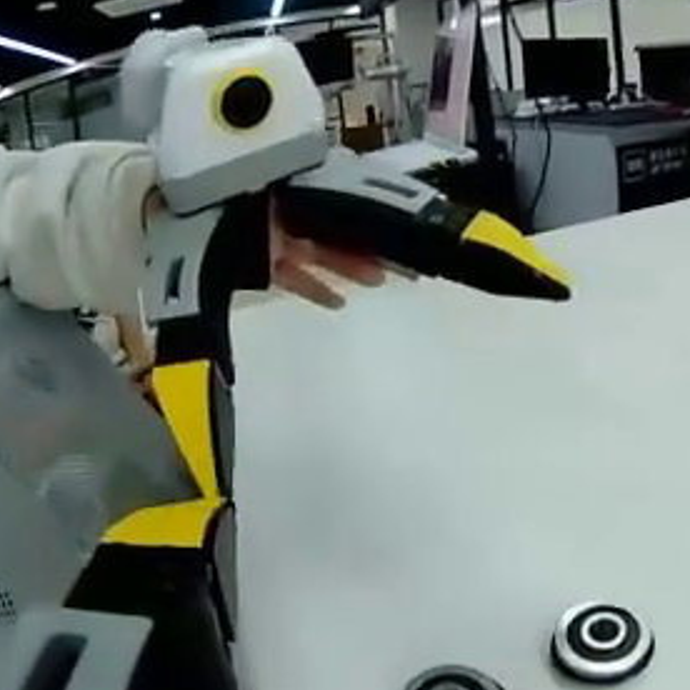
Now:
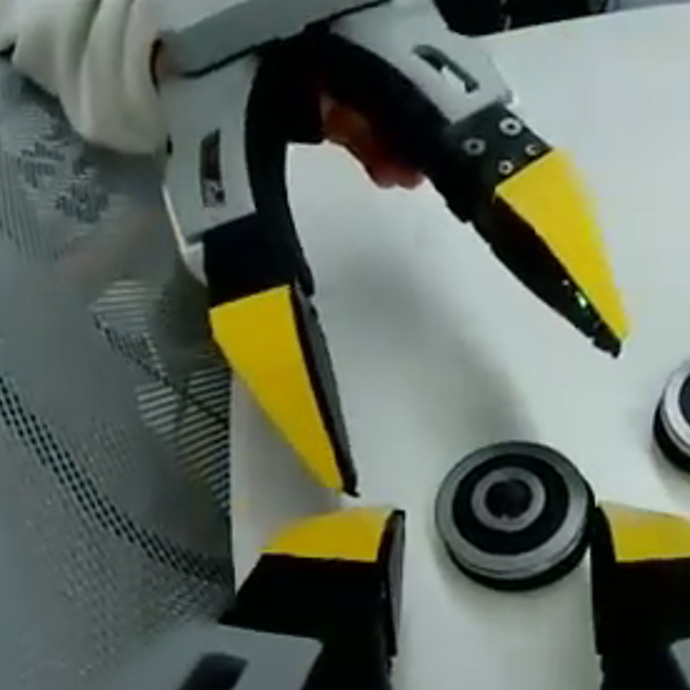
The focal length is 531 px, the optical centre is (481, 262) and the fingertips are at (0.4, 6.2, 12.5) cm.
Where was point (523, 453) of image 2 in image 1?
[459, 673]
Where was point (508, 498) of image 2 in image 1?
out of view
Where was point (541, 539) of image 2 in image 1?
out of view
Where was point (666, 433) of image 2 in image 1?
[557, 654]
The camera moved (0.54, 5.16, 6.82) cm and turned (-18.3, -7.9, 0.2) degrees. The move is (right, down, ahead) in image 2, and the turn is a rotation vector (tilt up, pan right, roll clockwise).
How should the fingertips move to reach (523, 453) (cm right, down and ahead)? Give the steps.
Match in image 1: (459, 673)
Lens distortion: too large to triangulate
Depth ≈ 14.2 cm
Right of the camera ≈ 1.2 cm
Down from the camera ≈ 5.4 cm
From the fingertips = (right, down, depth) − fingertips = (1.2, 5.4, 14.2) − (0.4, 6.2, 12.5) = (0.8, -0.8, 1.7) cm
Is that point where the fingertips would close? no
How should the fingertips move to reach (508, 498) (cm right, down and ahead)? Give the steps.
Match in image 1: out of view, so can't triangulate
Depth ≈ 13.1 cm
Right of the camera ≈ 0.7 cm
Down from the camera ≈ 6.3 cm
From the fingertips = (right, down, depth) − fingertips = (0.7, 6.3, 13.1) − (0.4, 6.2, 12.5) = (0.3, 0.1, 0.6) cm
Is that point where the fingertips would close? maybe
